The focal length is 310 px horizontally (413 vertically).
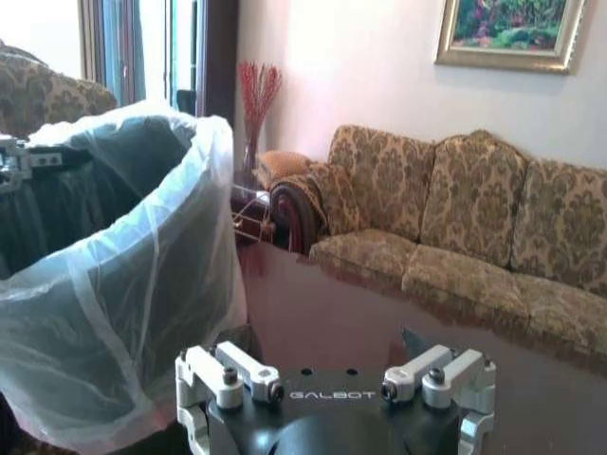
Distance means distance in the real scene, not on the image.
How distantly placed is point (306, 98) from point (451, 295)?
1813mm

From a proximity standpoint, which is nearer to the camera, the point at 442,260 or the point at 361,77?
the point at 442,260

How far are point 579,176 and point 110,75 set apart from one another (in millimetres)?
4074

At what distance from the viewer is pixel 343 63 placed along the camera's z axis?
8.326 ft

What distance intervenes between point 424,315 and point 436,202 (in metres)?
1.141

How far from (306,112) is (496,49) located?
1.450m

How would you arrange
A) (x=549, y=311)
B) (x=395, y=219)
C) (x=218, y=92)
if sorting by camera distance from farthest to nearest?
(x=218, y=92) → (x=395, y=219) → (x=549, y=311)

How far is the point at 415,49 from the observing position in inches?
90.16

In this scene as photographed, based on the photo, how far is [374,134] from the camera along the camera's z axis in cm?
222.5

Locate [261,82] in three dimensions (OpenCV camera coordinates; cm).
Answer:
(-40.8, -102.1, 279.1)

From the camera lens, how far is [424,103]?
230.9 cm

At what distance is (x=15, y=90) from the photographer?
4.511ft

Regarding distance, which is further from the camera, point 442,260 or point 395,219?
point 395,219

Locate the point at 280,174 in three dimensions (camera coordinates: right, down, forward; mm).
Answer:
(-191, -319, 2260)

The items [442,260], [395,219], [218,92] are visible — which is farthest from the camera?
[218,92]

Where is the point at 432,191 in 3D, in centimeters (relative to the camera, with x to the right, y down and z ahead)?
(84.7, -21.2, 207.2)

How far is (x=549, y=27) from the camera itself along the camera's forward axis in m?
1.936

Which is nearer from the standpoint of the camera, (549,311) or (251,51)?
(549,311)

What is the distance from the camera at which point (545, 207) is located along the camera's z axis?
1.790 meters

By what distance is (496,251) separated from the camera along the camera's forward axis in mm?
1896

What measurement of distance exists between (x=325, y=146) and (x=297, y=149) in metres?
0.287

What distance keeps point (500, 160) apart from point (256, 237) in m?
1.607

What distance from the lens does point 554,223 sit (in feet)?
5.794
